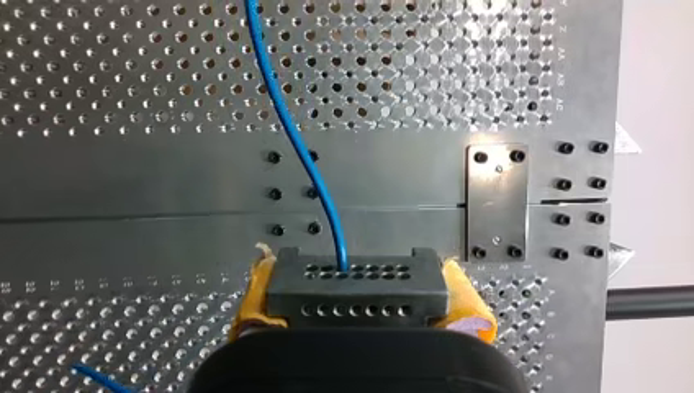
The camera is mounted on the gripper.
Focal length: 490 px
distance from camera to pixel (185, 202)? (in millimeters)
About 405 millimeters.
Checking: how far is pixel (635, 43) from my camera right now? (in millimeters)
About 407 millimeters.
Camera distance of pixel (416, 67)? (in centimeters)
About 39.7 centimeters.
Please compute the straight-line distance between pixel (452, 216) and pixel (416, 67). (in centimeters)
About 12.6 centimeters.
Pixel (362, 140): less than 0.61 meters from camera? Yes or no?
Yes.
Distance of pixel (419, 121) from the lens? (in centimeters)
About 40.4 centimeters.
